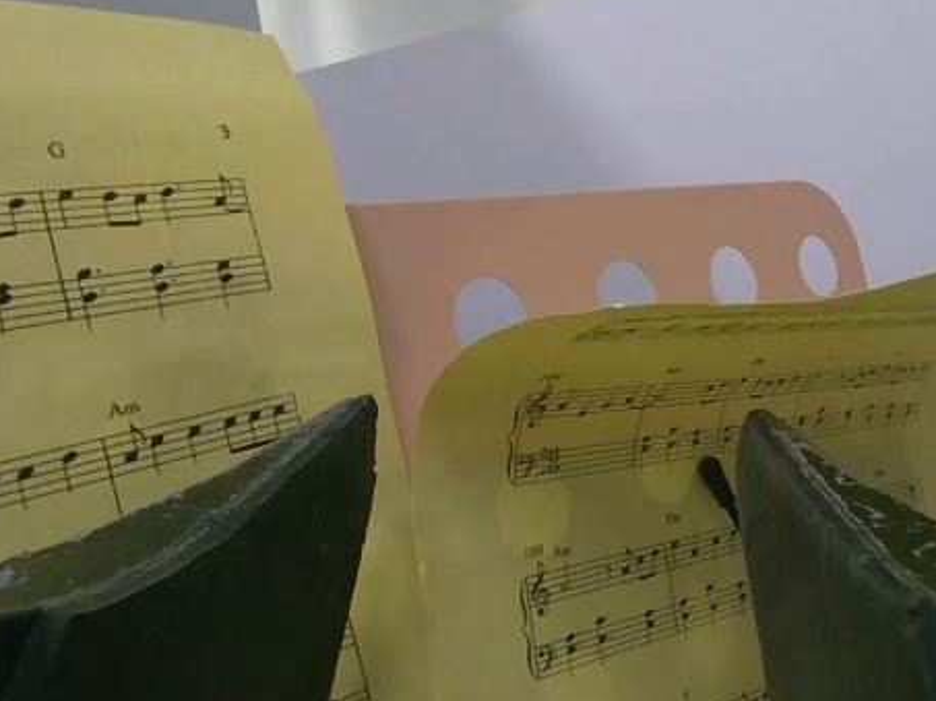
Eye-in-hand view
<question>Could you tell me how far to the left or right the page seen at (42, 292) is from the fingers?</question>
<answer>Left by 88 millimeters</answer>
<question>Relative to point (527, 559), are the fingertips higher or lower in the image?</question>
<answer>Higher</answer>
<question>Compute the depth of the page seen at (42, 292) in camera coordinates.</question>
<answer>About 152 millimeters</answer>
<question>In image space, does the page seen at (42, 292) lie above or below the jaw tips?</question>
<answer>Above</answer>
